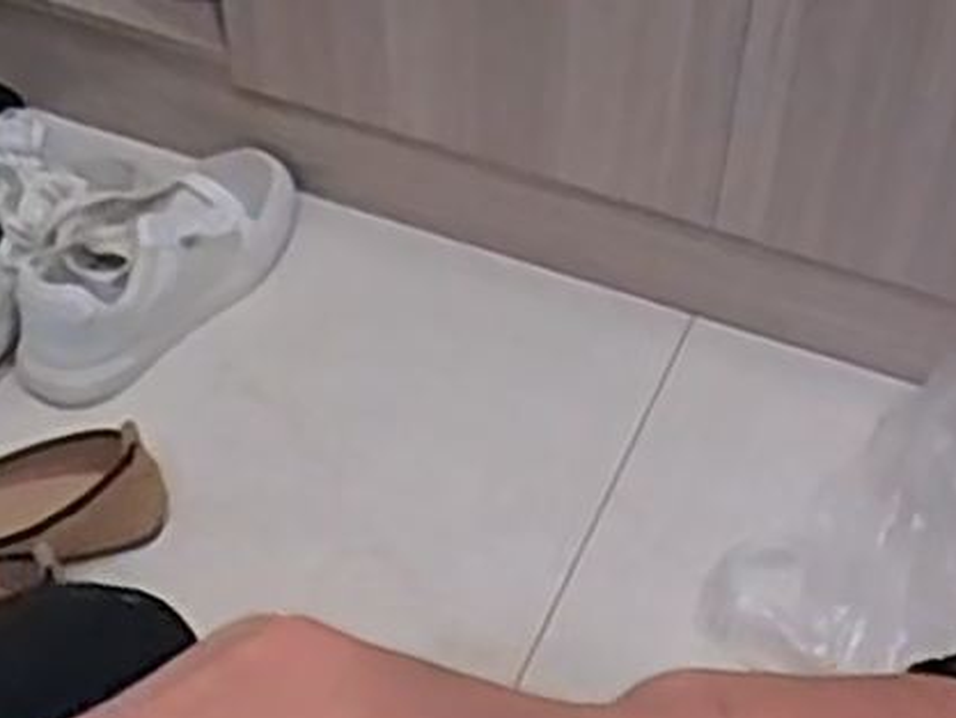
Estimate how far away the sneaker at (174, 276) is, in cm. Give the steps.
Edges: (16, 374), (285, 164)
True size across the view ≈ 24.8 cm
Apparent size = √((285 − 16)² + (374 − 164)²) = 341 px
Focal length ≈ 1600 px
Depth = focal length × true size ÷ apparent size = 1600 × 24.8 ÷ 341 = 116.4 cm
